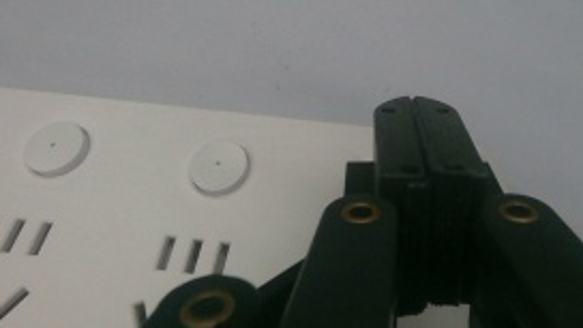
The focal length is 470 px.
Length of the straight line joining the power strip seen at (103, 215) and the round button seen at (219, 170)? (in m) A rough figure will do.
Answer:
0.03 m
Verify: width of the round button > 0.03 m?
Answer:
no
